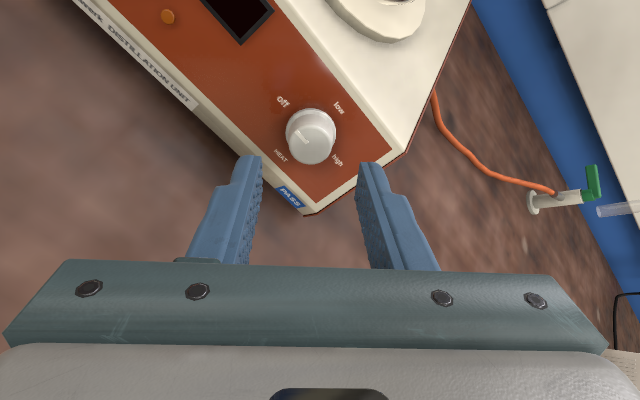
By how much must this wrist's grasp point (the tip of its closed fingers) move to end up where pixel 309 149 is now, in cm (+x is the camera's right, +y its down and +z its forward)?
(-0.1, -1.7, 2.7)

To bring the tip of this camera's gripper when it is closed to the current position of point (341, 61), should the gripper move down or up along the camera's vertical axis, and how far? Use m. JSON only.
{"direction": "up", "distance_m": 0.065}

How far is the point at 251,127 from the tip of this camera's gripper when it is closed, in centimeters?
6.4

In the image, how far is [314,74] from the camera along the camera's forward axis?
189 mm

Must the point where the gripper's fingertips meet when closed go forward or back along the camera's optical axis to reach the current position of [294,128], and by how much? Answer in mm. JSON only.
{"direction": "forward", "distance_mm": 25}

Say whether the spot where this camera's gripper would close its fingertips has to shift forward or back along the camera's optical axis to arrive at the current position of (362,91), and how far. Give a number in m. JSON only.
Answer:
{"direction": "forward", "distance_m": 0.033}

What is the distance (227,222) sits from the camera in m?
0.110

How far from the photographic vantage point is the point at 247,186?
0.433 ft

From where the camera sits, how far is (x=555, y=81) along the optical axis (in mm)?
571

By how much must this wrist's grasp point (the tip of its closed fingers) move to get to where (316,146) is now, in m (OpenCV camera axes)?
(0.003, -0.019, 0.026)

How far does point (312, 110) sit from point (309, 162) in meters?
0.029

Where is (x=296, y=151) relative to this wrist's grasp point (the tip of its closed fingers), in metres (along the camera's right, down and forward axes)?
(-0.008, -0.016, 0.028)

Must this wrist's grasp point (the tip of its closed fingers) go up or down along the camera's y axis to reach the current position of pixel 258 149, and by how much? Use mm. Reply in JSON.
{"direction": "up", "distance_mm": 20}

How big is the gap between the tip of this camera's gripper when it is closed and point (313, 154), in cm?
3.3

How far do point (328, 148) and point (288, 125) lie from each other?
0.029m

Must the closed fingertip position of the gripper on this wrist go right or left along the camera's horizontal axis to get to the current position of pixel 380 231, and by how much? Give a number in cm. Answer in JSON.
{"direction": "right", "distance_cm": 2.5}

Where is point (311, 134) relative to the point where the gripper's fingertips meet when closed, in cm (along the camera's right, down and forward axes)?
(0.0, -2.5, 2.3)

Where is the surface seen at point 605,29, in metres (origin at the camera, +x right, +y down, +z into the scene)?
(0.383, -0.229, 0.465)

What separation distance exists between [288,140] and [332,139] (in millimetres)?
25

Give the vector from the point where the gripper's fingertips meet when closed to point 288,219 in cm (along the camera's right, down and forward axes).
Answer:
(-1.8, 2.5, 9.1)
